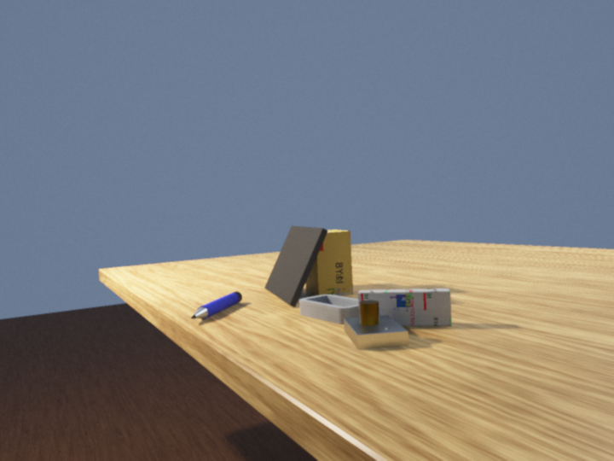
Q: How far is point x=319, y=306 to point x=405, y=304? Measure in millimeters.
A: 102 millimetres
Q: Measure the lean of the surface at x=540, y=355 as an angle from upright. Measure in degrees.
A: 90°
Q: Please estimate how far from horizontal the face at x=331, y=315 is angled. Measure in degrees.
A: 90°
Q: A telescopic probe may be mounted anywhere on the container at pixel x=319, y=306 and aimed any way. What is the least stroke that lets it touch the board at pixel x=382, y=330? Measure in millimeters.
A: 28 millimetres
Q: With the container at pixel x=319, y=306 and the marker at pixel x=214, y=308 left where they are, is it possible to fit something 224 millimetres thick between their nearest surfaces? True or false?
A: false
